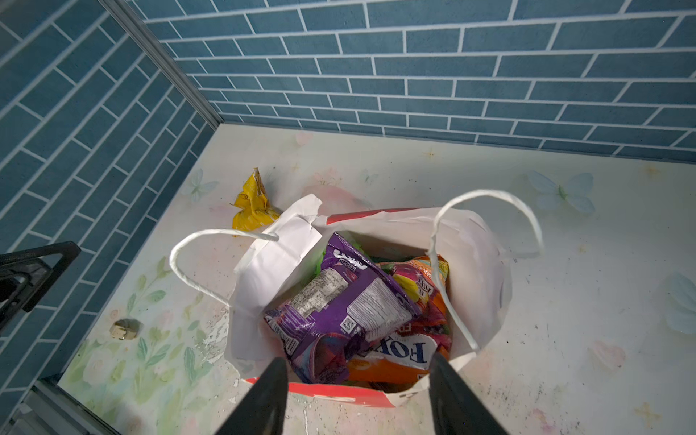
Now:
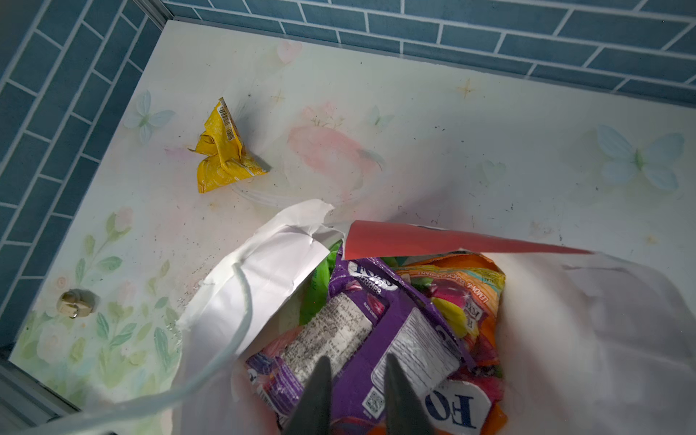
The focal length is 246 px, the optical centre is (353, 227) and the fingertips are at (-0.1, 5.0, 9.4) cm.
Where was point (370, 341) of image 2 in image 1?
[346, 292]
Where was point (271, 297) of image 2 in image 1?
[286, 264]
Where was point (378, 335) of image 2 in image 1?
[352, 289]
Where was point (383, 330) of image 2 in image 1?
[355, 287]
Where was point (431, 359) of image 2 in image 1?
[388, 307]
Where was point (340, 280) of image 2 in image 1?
[328, 261]
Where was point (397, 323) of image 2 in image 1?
[365, 284]
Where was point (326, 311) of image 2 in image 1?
[318, 277]
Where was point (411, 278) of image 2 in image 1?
[381, 266]
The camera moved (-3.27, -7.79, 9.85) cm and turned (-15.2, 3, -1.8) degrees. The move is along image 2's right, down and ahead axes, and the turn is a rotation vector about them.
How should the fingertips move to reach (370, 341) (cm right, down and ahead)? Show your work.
Same point in image 1: (346, 292)
Lens distortion: small
Corrected for the turn = (346, 292) rotated by (15.2, -3, 1.8) degrees = (332, 225)
Shift in y = 225 - 341 = -116 px
Pixels from centre = 225 - 227 = -2 px
Depth = (focal length * move down - pixels from centre * move ahead) / shift = (246 * (-7.79) - (-2) * 9.85) / (-116) = (-1916.34 - (-19.7)) / (-116) = -1896.64 / (-116) = 16.4 cm
Right of the camera ≈ 1.1 cm
Down from the camera ≈ 7.1 cm
From the fingertips = (right, down, depth) - fingertips = (1.1, 7.1, 16.4) - (-0.1, 5.0, 9.4) = (1.2, 2.1, 7.0) cm
Would closing now pinch that exact spot? no
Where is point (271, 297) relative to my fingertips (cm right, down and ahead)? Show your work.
Same point in image 1: (286, 264)
Lens distortion: small
Corrected for the turn = (286, 264) rotated by (15.2, -3, 1.8) degrees = (272, 196)
Shift in y = 196 - 297 = -101 px
Pixels from centre = 196 - 227 = -31 px
Depth = (focal length * move down - pixels from centre * move ahead) / shift = (246 * (-7.79) - (-31) * 9.85) / (-101) = (-1916.34 - (-305.35)) / (-101) = -1610.99 / (-101) = 16.0 cm
Right of the camera ≈ -5.4 cm
Down from the camera ≈ 4.2 cm
From the fingertips = (right, down, depth) - fingertips = (-5.4, 4.2, 16.0) - (-0.1, 5.0, 9.4) = (-5.3, -0.8, 6.6) cm
Would closing now pinch that exact spot? no
